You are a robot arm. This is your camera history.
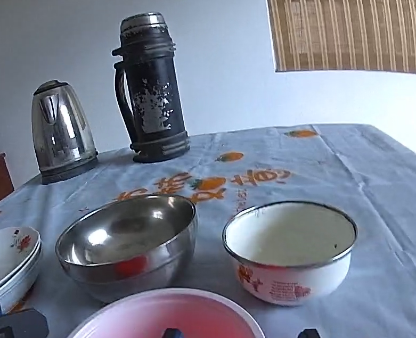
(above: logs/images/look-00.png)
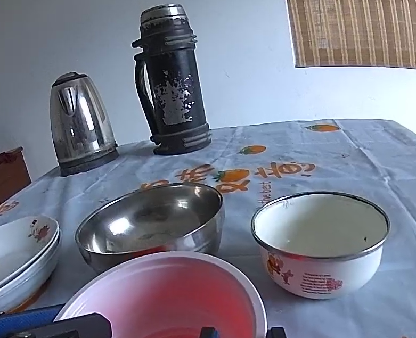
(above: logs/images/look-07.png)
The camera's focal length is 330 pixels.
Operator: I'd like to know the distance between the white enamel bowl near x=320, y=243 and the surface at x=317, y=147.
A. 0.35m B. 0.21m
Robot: A
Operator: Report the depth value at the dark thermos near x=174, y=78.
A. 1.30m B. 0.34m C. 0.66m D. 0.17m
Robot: C
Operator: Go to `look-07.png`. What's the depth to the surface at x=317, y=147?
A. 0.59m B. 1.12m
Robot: A
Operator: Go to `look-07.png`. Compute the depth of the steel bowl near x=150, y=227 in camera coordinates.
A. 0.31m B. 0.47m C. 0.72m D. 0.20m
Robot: A
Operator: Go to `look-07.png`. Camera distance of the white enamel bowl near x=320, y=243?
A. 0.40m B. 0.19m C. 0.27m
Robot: C
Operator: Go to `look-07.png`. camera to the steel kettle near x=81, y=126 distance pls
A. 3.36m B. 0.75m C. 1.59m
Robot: B
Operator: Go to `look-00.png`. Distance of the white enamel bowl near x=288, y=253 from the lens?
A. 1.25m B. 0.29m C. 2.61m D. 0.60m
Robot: B
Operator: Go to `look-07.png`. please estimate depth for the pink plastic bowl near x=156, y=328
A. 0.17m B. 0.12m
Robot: A
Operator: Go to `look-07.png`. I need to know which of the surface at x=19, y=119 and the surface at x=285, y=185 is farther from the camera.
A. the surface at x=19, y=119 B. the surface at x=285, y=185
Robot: A
